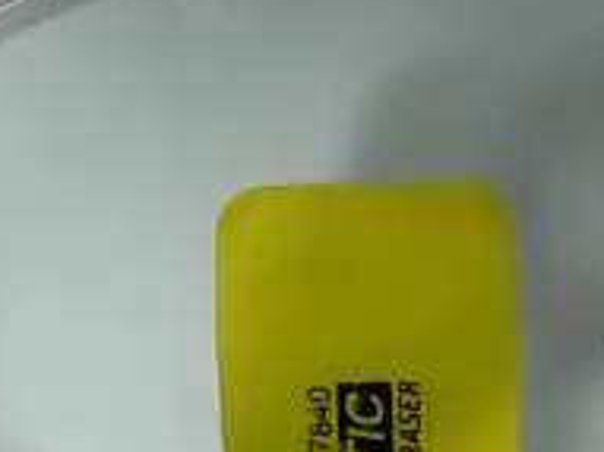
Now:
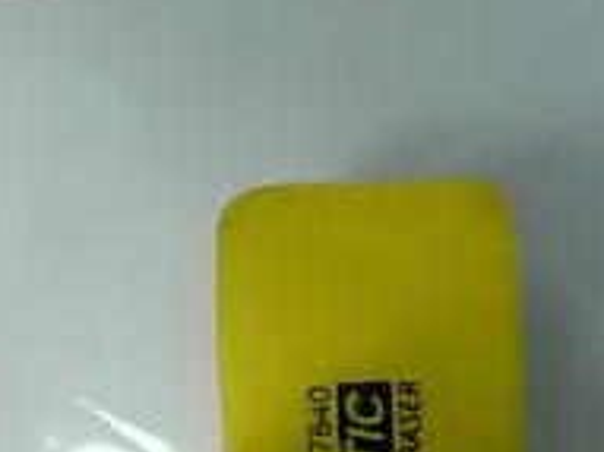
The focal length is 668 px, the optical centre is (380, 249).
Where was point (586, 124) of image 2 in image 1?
out of view
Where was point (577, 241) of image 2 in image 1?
out of view
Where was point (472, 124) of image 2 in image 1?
out of view
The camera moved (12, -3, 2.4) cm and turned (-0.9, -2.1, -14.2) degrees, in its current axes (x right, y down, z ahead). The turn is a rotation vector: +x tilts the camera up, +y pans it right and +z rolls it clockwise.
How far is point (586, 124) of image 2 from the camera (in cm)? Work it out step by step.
Same point in image 1: out of view, so can't triangulate
Estimated depth ~ 14.3 cm
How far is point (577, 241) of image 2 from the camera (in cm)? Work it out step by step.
Same point in image 1: out of view, so can't triangulate
Estimated depth ~ 14.2 cm
